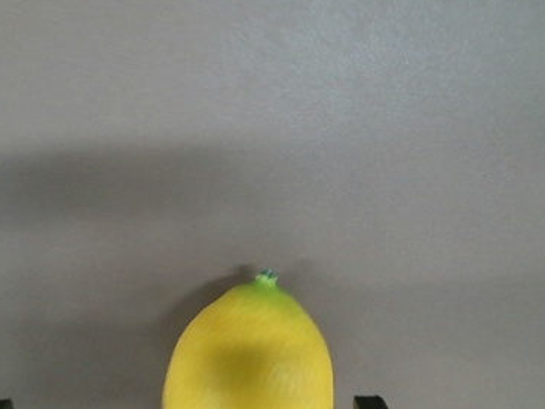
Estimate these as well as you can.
The TCP must translate sideways to align with the lemon, by 20 mm to the right.
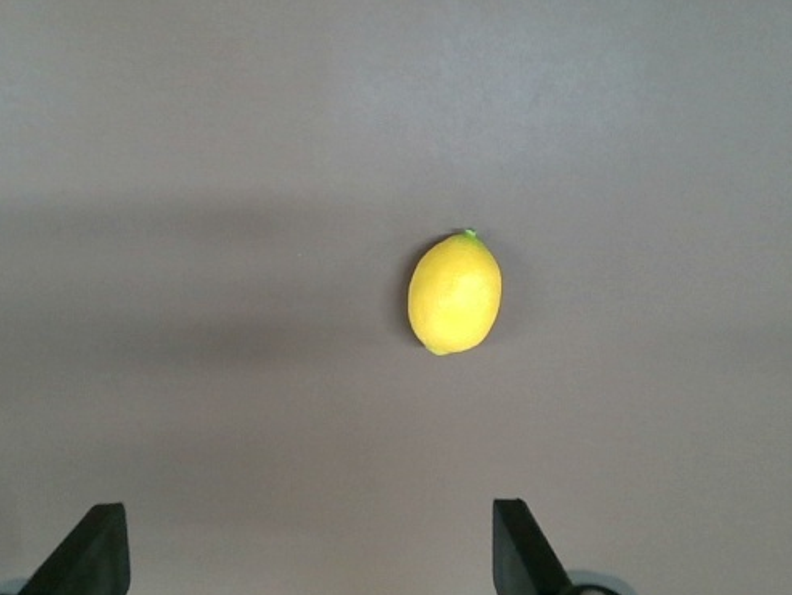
The TCP must translate sideways to align with the lemon, by 85 mm to the right.
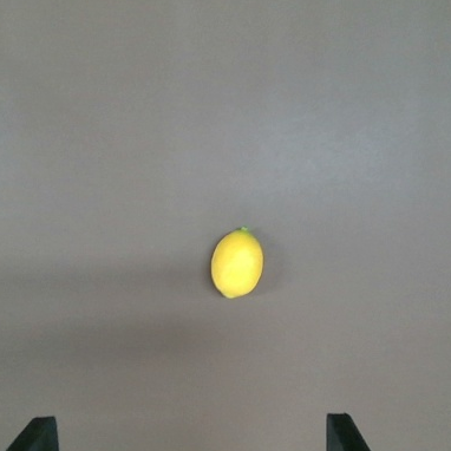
The TCP must translate sideways to align with the lemon, by 32 mm to the right.
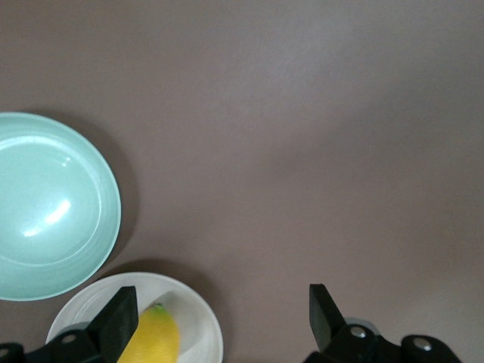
The TCP must translate sideways to align with the lemon, by 76 mm to the left.
